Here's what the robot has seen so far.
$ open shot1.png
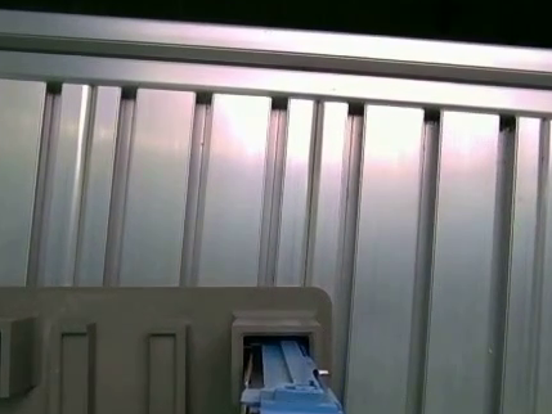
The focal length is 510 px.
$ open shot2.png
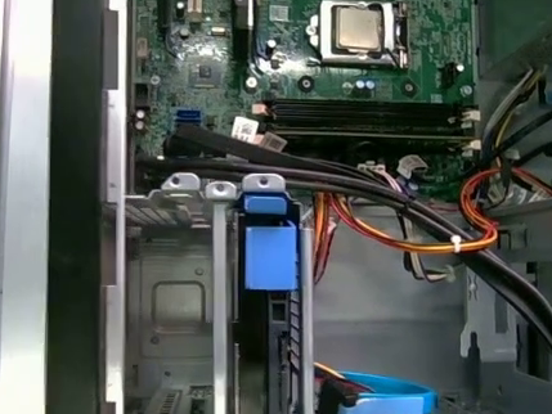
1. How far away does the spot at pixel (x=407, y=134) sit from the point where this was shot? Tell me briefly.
36.5 centimeters.
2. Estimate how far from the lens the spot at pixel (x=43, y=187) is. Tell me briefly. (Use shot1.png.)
The depth is 26.2 centimeters.
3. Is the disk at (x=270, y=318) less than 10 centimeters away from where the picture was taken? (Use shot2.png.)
no
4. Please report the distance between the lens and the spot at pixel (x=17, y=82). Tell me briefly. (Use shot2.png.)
I'd say 36.5 centimeters.
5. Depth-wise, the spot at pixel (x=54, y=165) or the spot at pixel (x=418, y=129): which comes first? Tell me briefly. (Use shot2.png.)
The spot at pixel (x=54, y=165) is closest.
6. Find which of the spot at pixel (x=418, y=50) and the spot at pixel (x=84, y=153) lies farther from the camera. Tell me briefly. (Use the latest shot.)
The spot at pixel (x=418, y=50), it's more distant.
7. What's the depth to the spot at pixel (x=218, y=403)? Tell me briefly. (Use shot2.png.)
Estimated at 20.3 centimeters.
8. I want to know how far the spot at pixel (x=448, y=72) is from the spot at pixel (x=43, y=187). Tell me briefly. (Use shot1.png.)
Looks like 22.0 centimeters.
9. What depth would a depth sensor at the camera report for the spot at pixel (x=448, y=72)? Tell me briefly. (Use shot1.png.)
27.4 centimeters from the camera.
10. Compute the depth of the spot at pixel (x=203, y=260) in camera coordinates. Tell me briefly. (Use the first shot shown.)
It's about 25.8 centimeters away.
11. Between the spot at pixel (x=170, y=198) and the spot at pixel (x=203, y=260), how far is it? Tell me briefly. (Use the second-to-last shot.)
I get 3.6 centimeters.
